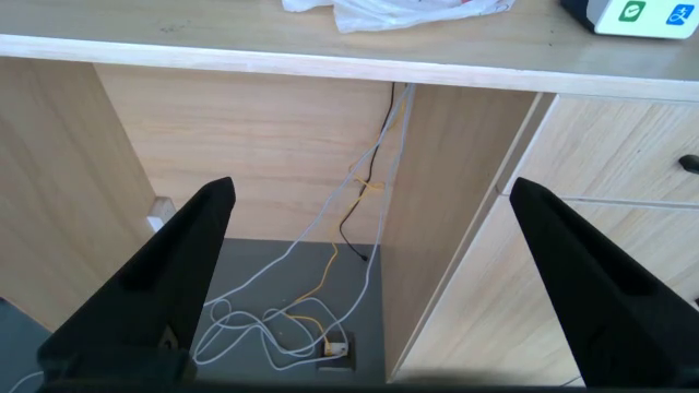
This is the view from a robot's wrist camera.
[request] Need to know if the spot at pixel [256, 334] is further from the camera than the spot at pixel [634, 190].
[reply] Yes.
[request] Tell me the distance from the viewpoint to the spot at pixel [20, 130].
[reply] 66.0 cm.
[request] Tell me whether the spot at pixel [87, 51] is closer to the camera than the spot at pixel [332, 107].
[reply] Yes.
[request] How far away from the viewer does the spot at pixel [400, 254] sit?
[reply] 90.2 cm.
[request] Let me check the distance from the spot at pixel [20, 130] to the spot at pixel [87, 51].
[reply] 58.4 cm.
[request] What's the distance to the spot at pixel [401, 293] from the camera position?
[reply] 86.3 cm.
